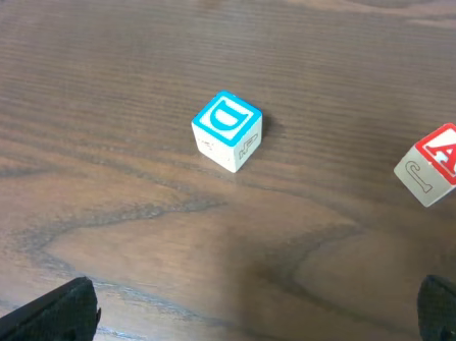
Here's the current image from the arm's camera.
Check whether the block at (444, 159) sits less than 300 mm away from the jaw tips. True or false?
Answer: True.
